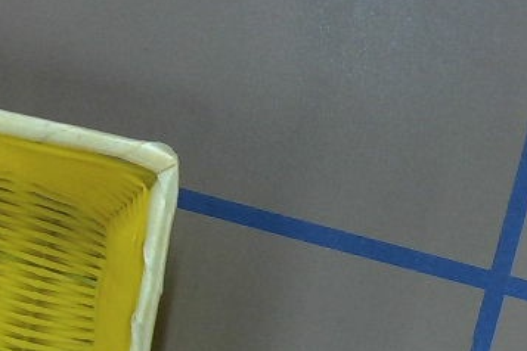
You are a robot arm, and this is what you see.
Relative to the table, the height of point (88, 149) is seventy-four millimetres.
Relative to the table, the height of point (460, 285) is zero millimetres.
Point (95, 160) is seventy millimetres above the table.
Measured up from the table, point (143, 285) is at seventy-four millimetres.
